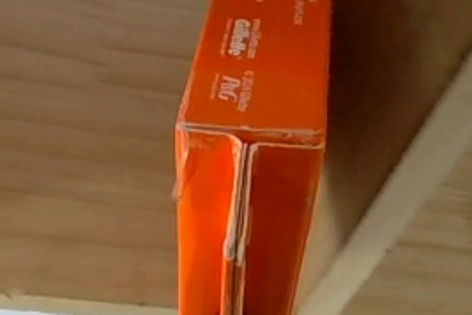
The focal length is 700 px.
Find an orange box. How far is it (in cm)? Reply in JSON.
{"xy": [253, 110], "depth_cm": 11.6}
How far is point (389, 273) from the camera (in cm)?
28.5
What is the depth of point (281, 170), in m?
0.116
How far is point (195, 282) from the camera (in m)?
0.139
